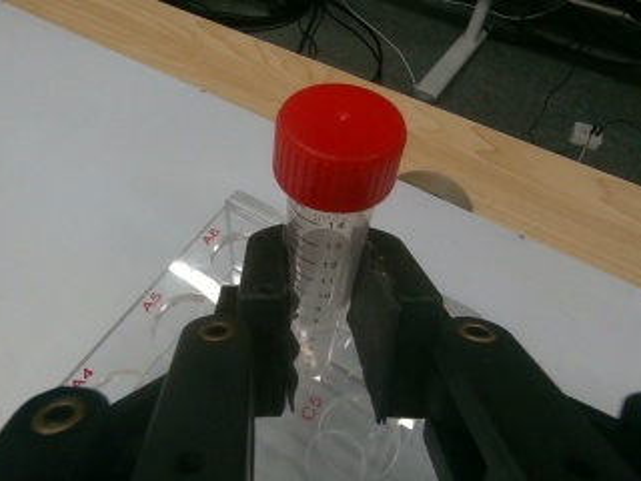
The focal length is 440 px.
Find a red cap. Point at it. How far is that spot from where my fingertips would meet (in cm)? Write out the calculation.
Where the fingertips would meet: pixel (312, 265), depth ≈ 11.2 cm
Red cap: pixel (339, 123), depth ≈ 5.8 cm
Ahead = object depth - fingertip depth = 5.8 - 11.2 = -5.4 cm
Right of the fingertips ≈ -0.1 cm
Down from the fingertips ≈ -2.2 cm
Distance = sqrt(ahead^2 + right^2 + down^2) = sqrt((-5.4)^2 + (-0.1)^2 + (-2.2)^2) = 5.8 cm
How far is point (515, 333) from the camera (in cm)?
18.6
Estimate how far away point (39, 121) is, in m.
0.257
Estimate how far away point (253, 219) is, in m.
0.129
